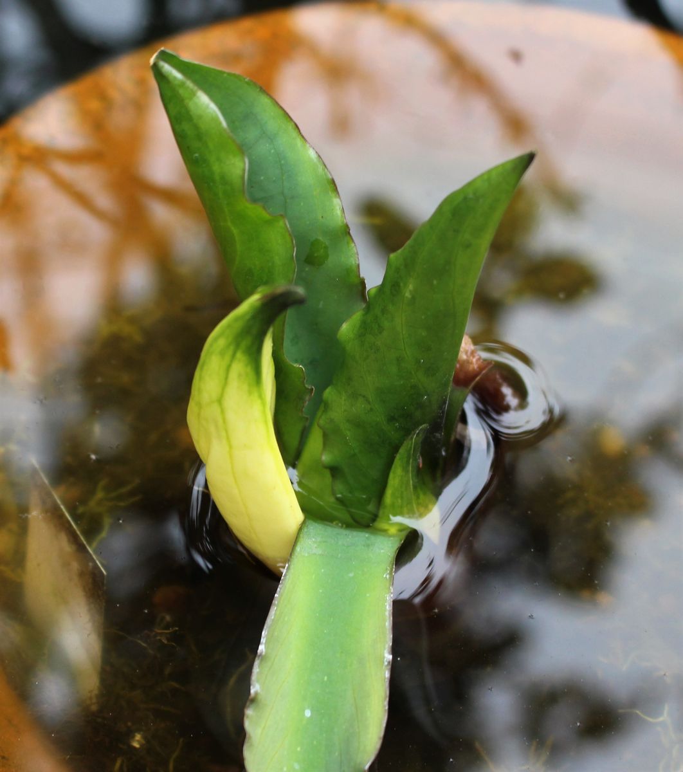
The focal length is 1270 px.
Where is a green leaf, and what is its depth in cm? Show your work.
Position in the image: (279, 196)
Opposite edges: (165, 51), (338, 363)
Size in pixels = √((338 − 165)² + (363 − 51)²) = 357 px
True size ≈ 7.7 cm
Depth = focal length × true size ÷ size in pixels = 1270 × 7.7 ÷ 357 = 27.4 cm
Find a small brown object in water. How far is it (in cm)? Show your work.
Position in the image: (485, 379)
Opposite edges: (459, 352), (513, 409)
Size in pixels = √((513 − 459)² + (409 − 352)²) = 79 px
True size ≈ 2.0 cm
Depth = focal length × true size ÷ size in pixels = 1270 × 2.0 ÷ 79 = 32.2 cm
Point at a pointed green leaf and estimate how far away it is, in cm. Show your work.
Position in the image: (235, 220)
Opposite edges: (170, 53), (294, 458)
Size in pixels = √((294 − 170)² + (458 − 53)²) = 424 px
True size ≈ 8.7 cm
Depth = focal length × true size ÷ size in pixels = 1270 × 8.7 ÷ 424 = 26.1 cm
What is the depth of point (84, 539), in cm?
31.0
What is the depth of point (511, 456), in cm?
32.5
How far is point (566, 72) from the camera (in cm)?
39.0
